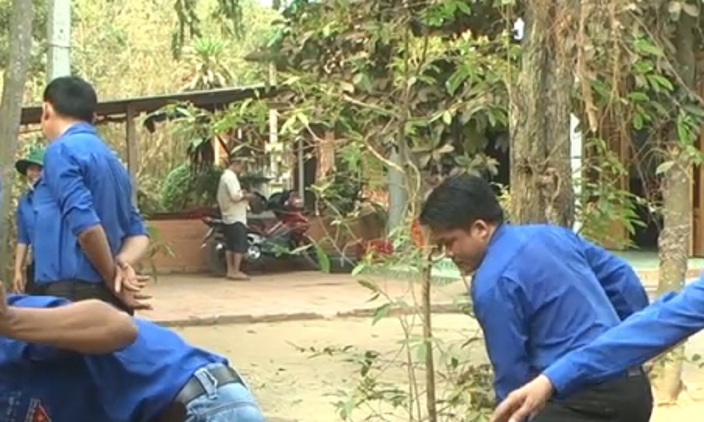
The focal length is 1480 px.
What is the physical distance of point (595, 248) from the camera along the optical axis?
4878 millimetres

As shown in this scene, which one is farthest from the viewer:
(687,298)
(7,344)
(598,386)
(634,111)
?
(634,111)

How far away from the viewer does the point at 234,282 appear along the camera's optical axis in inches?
763

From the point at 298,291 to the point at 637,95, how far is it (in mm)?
12370

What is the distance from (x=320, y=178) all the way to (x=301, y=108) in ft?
1.39

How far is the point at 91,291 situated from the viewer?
17.6 ft

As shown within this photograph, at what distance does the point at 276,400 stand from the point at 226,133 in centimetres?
385

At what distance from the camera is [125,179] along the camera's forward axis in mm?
5520

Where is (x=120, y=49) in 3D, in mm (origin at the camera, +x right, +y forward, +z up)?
(-5479, 35007, 3838)

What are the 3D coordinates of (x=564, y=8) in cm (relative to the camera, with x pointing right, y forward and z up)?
(73, 522, 70)

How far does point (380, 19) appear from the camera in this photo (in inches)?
261

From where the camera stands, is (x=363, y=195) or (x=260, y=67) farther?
(x=260, y=67)

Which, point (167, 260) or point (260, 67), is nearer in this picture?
point (260, 67)

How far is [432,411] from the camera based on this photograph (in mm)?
5681

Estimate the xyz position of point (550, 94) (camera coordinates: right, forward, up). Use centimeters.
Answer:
(69, 527, 41)

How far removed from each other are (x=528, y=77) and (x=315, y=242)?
1.16 meters

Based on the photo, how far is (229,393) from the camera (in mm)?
2949

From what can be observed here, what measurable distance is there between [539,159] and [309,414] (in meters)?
4.47

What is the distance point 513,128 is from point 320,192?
997 mm

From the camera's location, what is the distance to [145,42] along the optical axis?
118 feet

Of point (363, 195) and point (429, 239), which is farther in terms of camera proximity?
point (363, 195)

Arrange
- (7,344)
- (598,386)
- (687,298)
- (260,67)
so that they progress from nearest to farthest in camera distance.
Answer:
1. (7,344)
2. (687,298)
3. (598,386)
4. (260,67)

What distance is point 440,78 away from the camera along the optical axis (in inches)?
265
